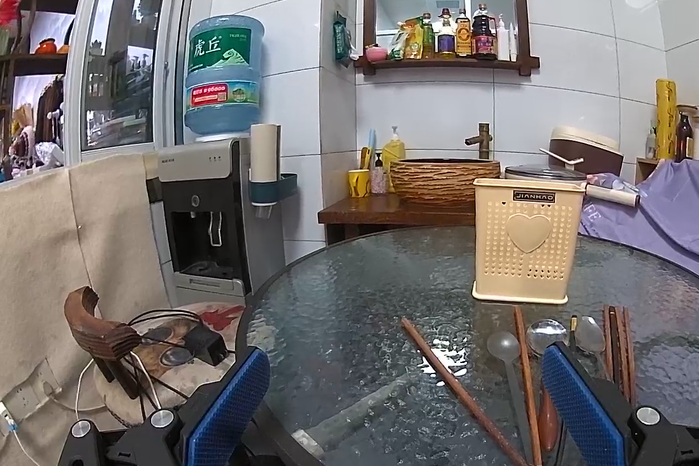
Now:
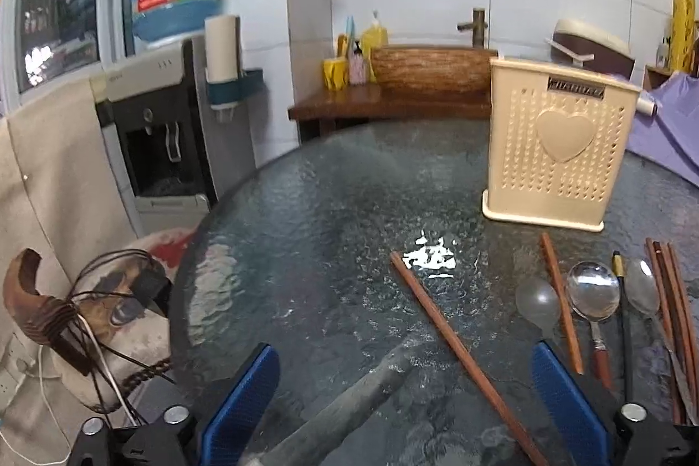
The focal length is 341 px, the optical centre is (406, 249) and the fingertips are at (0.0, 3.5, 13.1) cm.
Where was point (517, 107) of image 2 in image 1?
[492, 215]
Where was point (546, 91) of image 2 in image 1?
[513, 201]
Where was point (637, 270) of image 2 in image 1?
[586, 324]
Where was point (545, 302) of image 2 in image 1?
[508, 346]
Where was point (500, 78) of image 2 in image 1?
[480, 193]
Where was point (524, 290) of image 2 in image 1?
[493, 339]
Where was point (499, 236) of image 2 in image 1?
[483, 311]
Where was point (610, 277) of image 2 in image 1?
[560, 329]
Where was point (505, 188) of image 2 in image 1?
[487, 275]
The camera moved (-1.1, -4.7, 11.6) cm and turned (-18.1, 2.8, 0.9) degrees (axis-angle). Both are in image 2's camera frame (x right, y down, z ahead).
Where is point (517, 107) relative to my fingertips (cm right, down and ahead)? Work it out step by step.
Match in image 1: (492, 215)
Lens distortion: too large to triangulate
Depth by eye ≈ 26.7 cm
Right of the camera ≈ 9.7 cm
Down from the camera ≈ -12.3 cm
Offset = (right, down, depth) - fingertips = (9.7, -12.3, 26.7) - (0.0, 3.5, 13.1) = (9.7, -15.8, 13.6) cm
Between the fingers? no
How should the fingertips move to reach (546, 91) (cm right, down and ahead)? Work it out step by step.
Match in image 1: (513, 201)
Lens distortion: too large to triangulate
Depth by eye ≈ 25.2 cm
Right of the camera ≈ 12.1 cm
Down from the camera ≈ -13.5 cm
Offset = (right, down, depth) - fingertips = (12.1, -13.5, 25.2) - (0.0, 3.5, 13.1) = (12.1, -17.0, 12.1) cm
Between the fingers? no
